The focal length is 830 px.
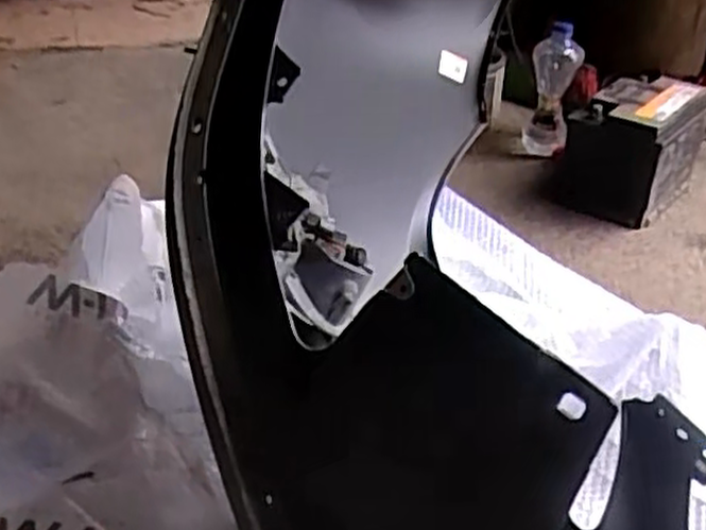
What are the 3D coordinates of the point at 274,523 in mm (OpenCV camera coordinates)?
(-57, 188, 603)

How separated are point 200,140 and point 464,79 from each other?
44.8 cm

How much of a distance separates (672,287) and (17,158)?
1318 millimetres

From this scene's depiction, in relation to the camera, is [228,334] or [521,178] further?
[521,178]

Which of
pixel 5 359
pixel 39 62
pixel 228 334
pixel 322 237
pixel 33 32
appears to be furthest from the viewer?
pixel 33 32

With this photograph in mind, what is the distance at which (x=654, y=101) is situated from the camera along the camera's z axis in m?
1.297

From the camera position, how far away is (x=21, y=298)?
0.993 m

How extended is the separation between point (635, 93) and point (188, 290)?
915 millimetres

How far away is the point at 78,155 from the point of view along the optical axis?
1703mm

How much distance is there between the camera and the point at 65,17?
96.82 inches

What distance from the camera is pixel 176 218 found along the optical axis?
713 mm

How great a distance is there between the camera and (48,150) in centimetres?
174.8

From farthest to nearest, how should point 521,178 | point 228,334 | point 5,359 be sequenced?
point 521,178 → point 5,359 → point 228,334

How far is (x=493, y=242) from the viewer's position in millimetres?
1224

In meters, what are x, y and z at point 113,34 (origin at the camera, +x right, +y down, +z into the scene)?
(-0.697, -0.670, 2.396)

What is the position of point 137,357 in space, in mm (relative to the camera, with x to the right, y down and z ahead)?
(-253, 108, 969)

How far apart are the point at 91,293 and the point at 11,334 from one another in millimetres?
106

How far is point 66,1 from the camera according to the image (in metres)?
2.543

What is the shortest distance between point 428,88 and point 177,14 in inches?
59.12

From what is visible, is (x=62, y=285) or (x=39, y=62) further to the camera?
(x=39, y=62)

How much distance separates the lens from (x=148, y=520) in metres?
0.865

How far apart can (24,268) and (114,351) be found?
151 millimetres

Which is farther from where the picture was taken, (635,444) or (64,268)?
(64,268)
